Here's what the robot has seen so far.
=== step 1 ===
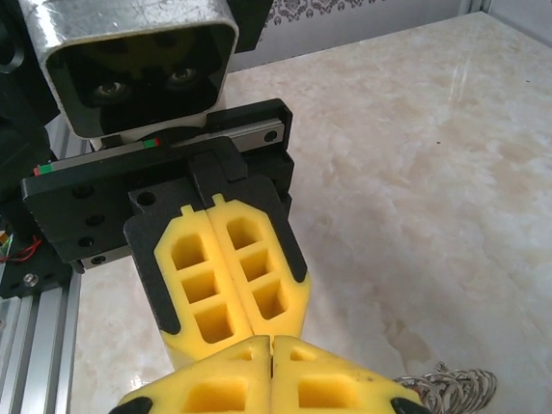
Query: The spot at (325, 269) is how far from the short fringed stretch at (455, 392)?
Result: About 0.143 metres
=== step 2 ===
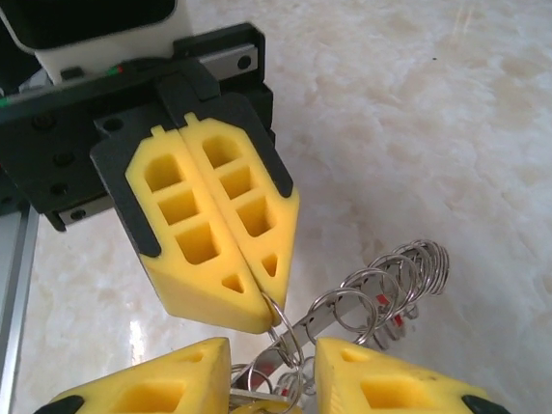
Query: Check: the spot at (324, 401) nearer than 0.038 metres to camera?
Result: No
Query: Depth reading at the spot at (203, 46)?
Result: About 0.143 metres
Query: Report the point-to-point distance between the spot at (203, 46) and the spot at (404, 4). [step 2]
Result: About 0.454 metres
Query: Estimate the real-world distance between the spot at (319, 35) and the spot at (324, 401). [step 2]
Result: About 0.476 metres
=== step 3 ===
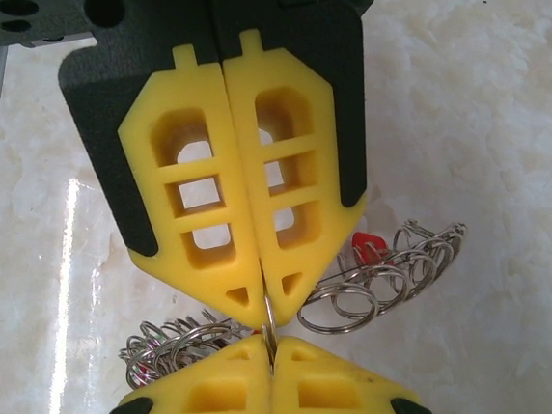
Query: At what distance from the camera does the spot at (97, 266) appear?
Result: About 0.249 metres
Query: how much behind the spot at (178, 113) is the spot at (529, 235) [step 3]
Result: About 0.229 metres
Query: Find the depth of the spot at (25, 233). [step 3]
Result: About 0.251 metres
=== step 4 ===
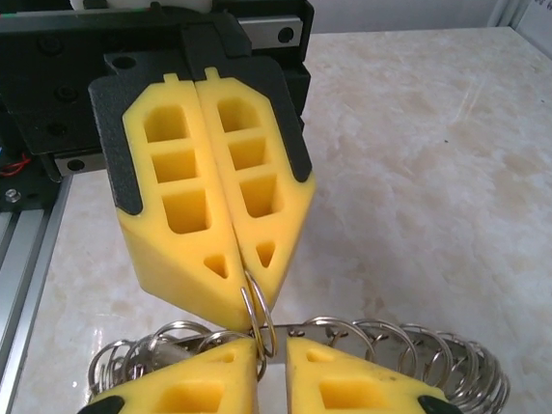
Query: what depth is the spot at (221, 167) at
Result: About 0.096 metres
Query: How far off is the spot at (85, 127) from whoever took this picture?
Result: About 0.125 metres
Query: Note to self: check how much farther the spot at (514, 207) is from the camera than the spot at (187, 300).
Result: About 0.301 metres
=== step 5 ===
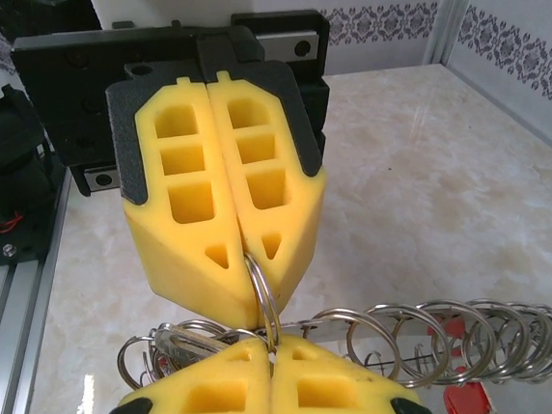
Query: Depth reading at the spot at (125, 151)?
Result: About 0.092 metres
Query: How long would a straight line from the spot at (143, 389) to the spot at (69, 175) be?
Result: About 0.528 metres
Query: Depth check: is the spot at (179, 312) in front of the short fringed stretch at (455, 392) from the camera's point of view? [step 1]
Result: Yes
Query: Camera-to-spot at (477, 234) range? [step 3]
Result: About 0.292 metres
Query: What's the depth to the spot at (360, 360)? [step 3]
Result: About 0.250 metres
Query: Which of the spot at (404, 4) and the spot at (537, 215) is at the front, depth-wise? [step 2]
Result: The spot at (537, 215)
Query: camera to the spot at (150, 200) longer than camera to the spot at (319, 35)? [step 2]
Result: No
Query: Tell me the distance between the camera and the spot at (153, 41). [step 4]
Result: About 0.110 metres
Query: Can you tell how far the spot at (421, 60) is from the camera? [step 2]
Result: About 0.423 metres
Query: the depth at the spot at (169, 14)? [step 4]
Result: About 0.115 metres
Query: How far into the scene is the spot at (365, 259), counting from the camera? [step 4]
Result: About 0.348 metres
